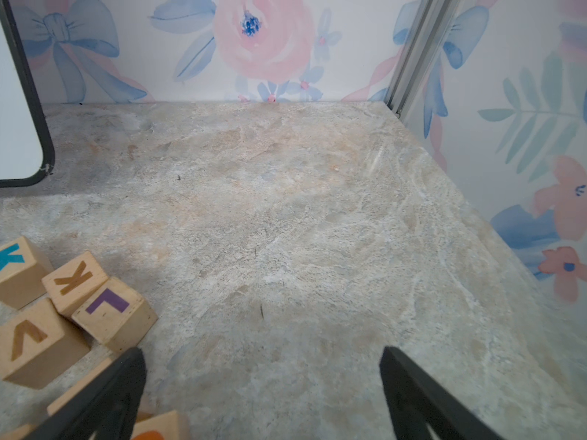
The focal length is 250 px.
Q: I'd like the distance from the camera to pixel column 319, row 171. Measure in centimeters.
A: 29.0
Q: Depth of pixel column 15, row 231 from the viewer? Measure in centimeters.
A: 18.9
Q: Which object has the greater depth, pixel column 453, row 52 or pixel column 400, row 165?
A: pixel column 453, row 52
